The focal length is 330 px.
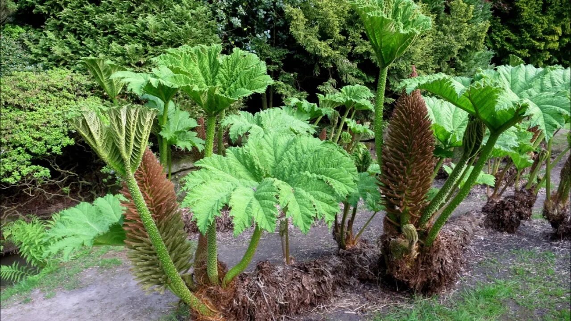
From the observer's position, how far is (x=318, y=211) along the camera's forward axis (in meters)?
1.50

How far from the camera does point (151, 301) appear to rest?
237cm

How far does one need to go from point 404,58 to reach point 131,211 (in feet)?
21.8

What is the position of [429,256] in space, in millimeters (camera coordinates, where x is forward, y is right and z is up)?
(2219, 969, -644)

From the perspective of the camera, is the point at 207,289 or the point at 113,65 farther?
the point at 113,65

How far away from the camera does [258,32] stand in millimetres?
6270

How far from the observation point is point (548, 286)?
235cm

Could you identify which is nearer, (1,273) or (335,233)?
(335,233)

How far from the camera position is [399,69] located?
681 centimetres

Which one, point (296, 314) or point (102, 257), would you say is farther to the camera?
point (102, 257)

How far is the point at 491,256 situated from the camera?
2863mm

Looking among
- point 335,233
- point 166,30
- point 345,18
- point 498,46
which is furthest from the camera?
point 498,46

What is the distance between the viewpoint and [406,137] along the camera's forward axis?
1958 millimetres

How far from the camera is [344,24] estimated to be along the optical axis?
6461 mm

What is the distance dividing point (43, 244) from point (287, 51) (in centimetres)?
481

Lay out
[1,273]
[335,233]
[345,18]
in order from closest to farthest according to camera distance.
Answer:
[335,233] < [1,273] < [345,18]

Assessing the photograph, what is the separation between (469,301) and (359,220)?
177 centimetres

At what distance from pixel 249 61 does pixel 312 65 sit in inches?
200

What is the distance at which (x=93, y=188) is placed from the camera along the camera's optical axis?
4.89 meters

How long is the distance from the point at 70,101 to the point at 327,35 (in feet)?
14.7

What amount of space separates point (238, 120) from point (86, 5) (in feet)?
14.2

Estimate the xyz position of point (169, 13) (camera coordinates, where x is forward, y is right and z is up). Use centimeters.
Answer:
(506, -179, 226)

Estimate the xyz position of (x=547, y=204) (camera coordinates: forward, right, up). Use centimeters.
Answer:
(313, 249, -42)
